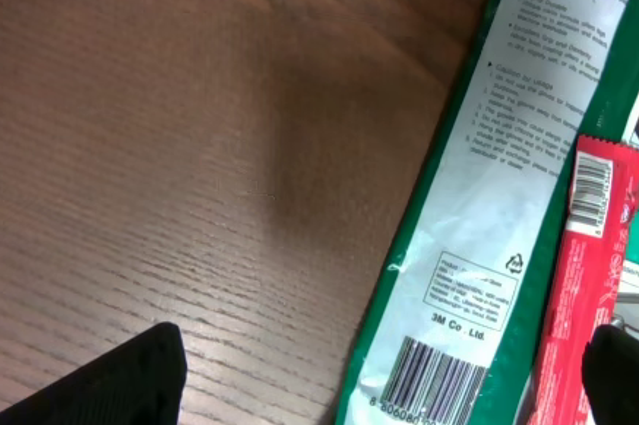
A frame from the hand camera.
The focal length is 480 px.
Query: Depth estimate for the red snack bag at x=609, y=162, please. (Unit: centimetres)
Result: 19.6
Query: Not the length, the width: how wide is the black printed barcode at x=433, y=384, in centimetres?
Result: 3.6
Query: Estimate the distance that separates the green pack at x=635, y=24 and the black printed barcode at x=433, y=384. (Unit: centimetres)
Result: 17.3
Query: Give me the range from the camera to the green pack at x=635, y=24. (Unit: centimetres)
Result: 20.0
